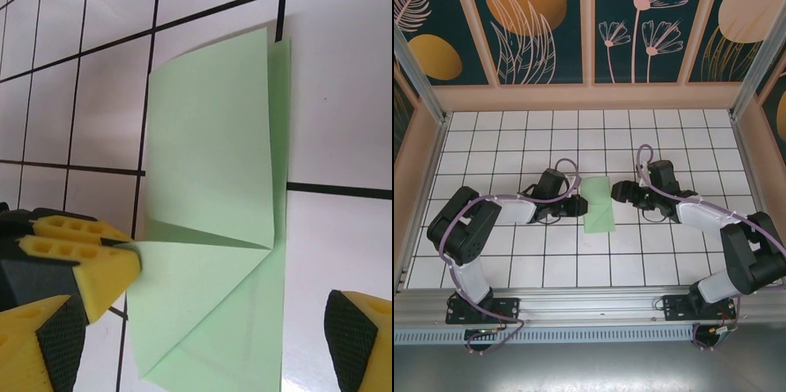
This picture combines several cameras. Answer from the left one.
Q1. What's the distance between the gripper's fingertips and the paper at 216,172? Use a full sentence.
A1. The distance from the fingertips to the paper at 216,172 is 11.2 centimeters.

